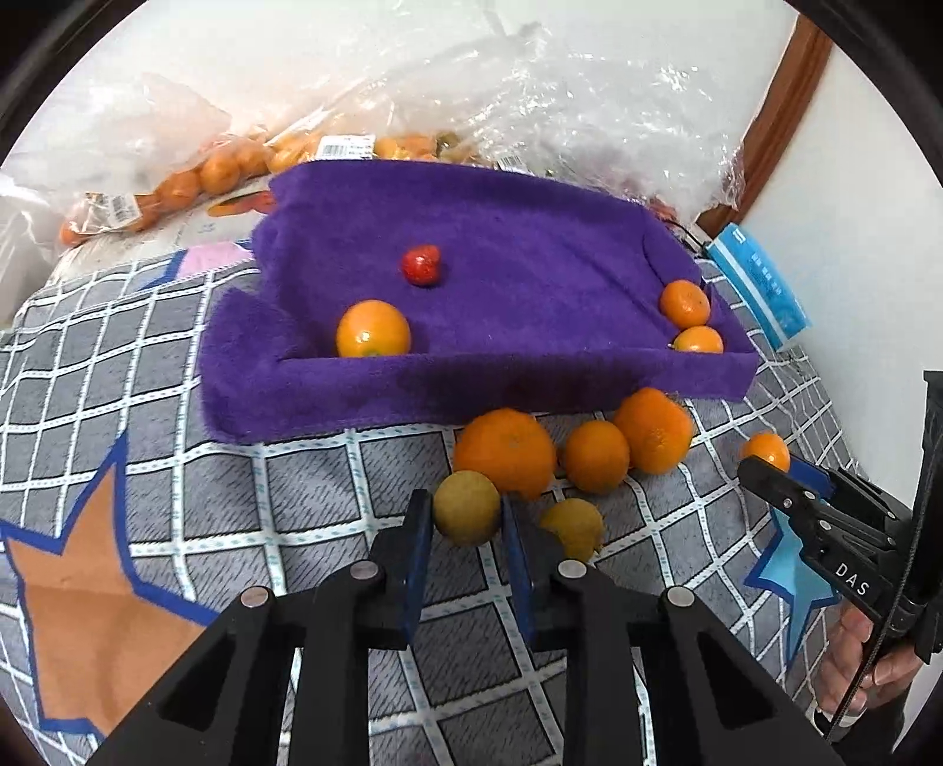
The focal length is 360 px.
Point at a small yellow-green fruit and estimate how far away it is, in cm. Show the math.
Location: (466, 513)
Edges: (466, 471), (466, 546)
Size in pixels = 546 - 471 = 75 px
Physical size ≈ 2.5 cm
Depth = focal length × physical size / size in pixels = 360 × 2.5 / 75 = 12.0 cm
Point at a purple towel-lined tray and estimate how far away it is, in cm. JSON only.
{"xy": [531, 377], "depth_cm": 15.3}
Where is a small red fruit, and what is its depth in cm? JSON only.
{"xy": [420, 266], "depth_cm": 18.9}
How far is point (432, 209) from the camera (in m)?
0.250
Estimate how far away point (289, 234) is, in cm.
16.1
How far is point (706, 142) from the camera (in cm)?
30.9
